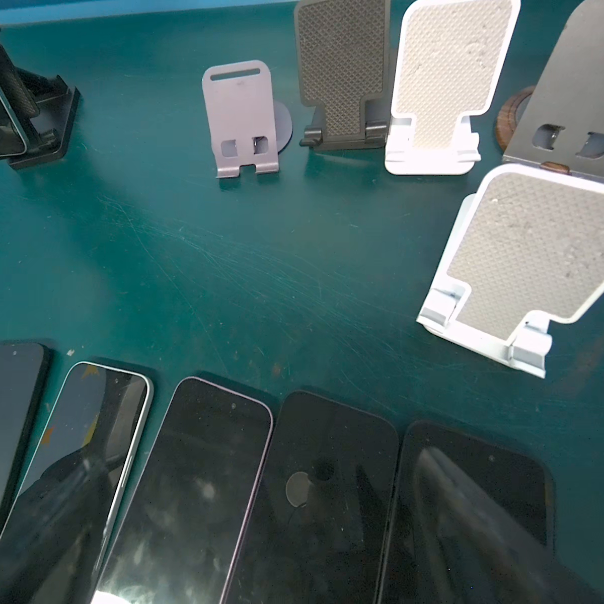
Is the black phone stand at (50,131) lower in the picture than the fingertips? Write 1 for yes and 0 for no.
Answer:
0
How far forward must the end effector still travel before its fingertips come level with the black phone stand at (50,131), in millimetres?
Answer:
348
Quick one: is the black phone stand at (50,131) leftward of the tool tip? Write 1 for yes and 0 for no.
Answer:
1
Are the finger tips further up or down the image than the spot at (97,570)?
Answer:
up
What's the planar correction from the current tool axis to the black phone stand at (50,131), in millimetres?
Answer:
226 left, 53 up
